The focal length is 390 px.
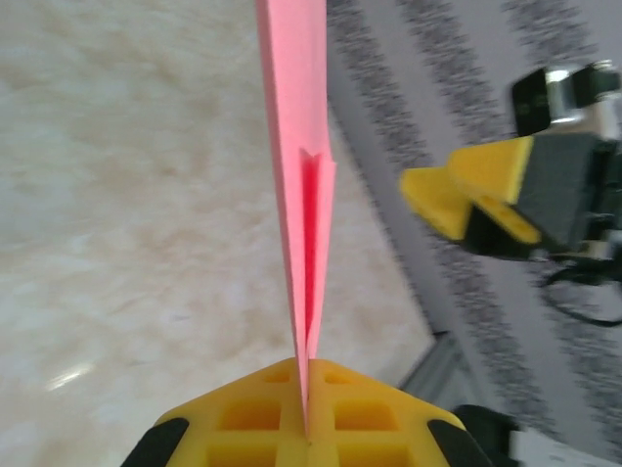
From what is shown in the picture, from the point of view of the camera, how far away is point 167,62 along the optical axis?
0.45 m

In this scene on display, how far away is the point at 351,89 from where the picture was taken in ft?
2.41

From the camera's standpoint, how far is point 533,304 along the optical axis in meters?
0.65

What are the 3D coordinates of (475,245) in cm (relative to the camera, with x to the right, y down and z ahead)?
(10.5, 0.7, 24.6)

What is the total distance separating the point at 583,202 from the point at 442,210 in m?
0.08

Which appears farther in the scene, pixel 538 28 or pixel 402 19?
pixel 402 19

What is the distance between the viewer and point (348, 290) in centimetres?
54.7

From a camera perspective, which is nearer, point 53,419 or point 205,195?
point 53,419

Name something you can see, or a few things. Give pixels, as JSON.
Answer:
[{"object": "paper", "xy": [303, 175]}]

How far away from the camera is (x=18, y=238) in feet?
0.89

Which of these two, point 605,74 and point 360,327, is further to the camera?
point 360,327

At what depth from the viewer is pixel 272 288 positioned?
1.439 ft

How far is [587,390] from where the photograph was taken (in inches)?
24.93

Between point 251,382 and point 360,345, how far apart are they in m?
0.47

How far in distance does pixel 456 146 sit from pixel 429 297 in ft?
0.92

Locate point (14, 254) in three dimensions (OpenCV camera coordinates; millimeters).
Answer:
(-211, 15, 267)

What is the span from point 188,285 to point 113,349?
8.7 cm

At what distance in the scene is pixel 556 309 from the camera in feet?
2.06
